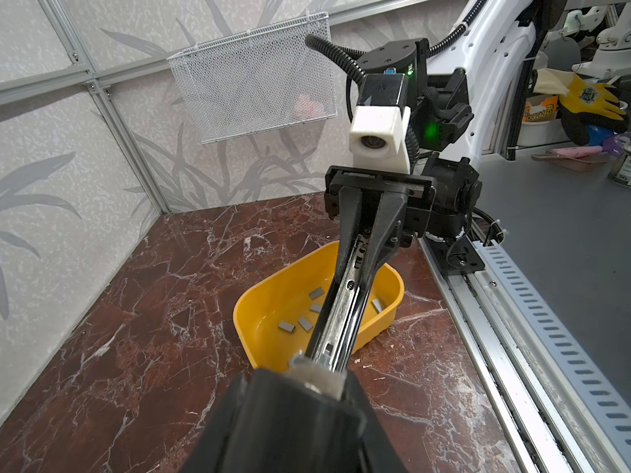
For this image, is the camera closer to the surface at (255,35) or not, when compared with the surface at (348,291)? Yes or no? No.
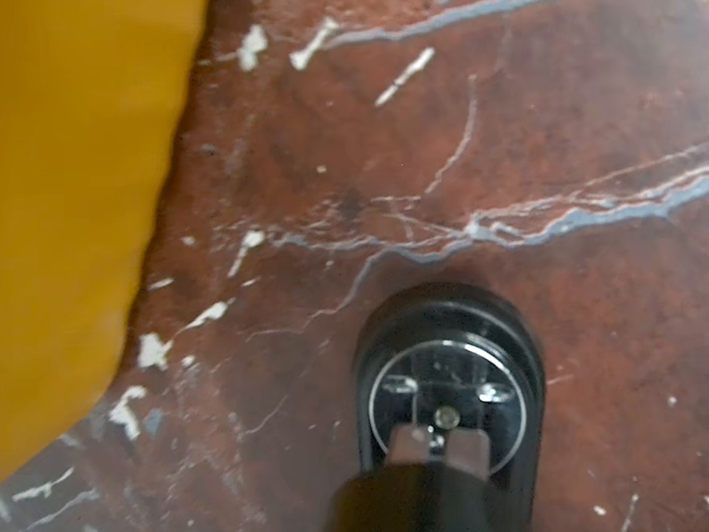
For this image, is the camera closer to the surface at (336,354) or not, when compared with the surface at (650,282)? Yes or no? No.
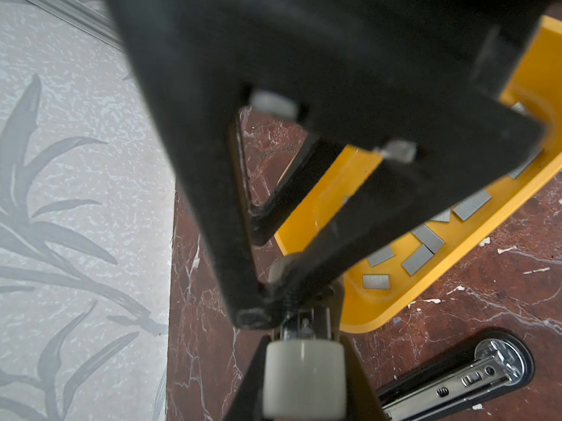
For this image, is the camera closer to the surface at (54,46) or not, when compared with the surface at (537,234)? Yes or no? No.
